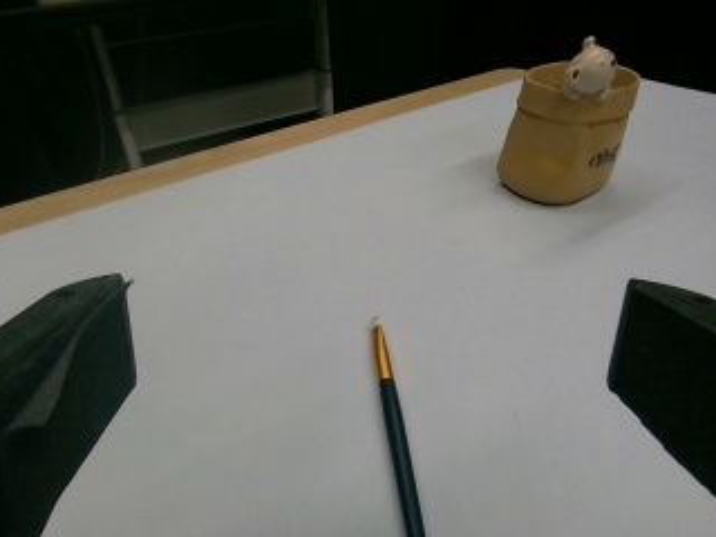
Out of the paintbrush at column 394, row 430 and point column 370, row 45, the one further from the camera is point column 370, row 45.
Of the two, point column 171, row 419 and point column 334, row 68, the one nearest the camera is point column 171, row 419.
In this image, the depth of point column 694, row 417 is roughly 7.9 cm.
